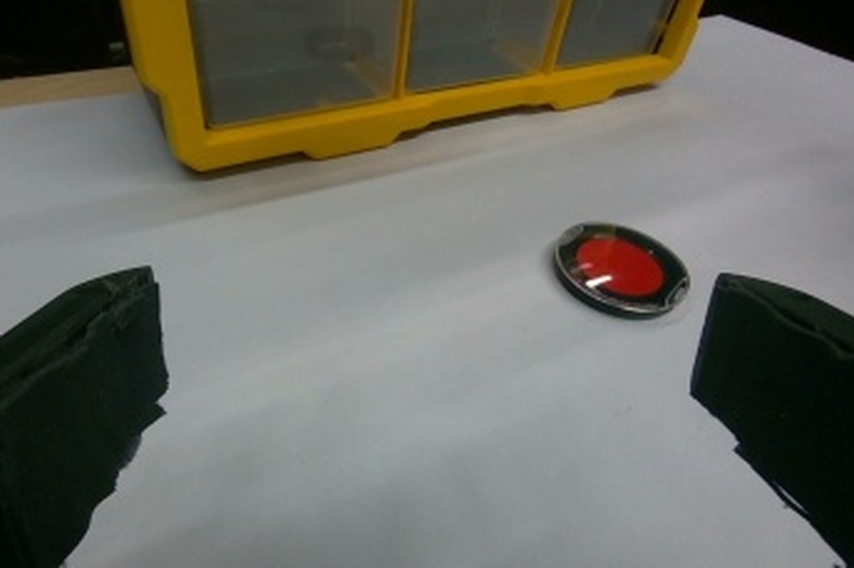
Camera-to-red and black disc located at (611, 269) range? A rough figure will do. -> about 0.25 m
